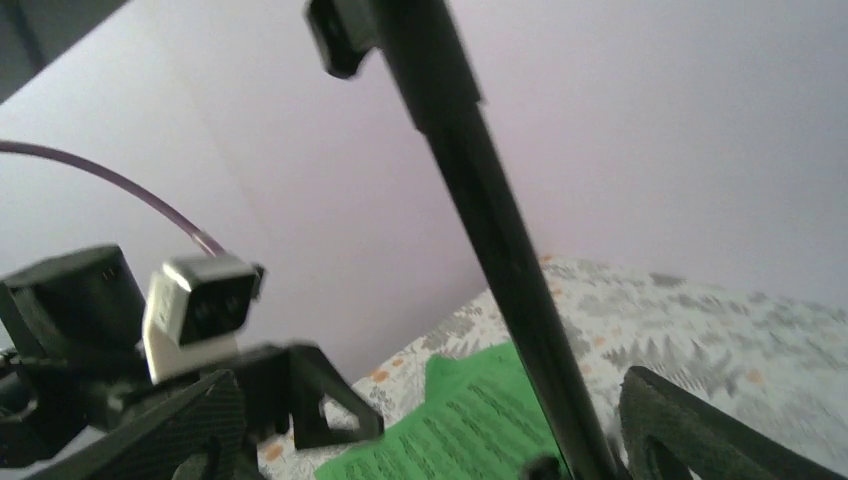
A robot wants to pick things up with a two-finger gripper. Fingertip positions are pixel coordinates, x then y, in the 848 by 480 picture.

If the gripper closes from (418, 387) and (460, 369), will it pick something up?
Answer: Yes

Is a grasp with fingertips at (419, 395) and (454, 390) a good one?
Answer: Yes

